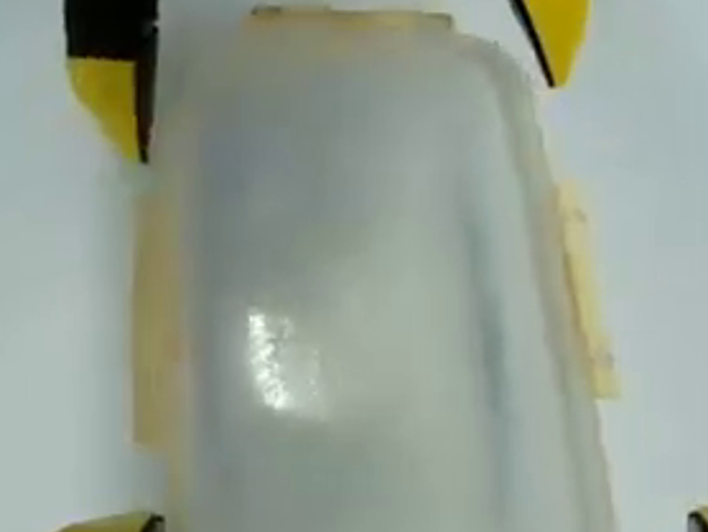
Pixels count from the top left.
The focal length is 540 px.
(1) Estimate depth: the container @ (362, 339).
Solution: That's 7.7 inches.
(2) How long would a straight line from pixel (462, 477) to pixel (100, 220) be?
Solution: Roughly 6.7 inches in a straight line.
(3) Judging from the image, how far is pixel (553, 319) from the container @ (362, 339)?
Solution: Estimated: 3.1 inches.
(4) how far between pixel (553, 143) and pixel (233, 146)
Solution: Around 5.7 inches.
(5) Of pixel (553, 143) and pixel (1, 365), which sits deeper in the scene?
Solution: Pixel (553, 143) is the more distant one.
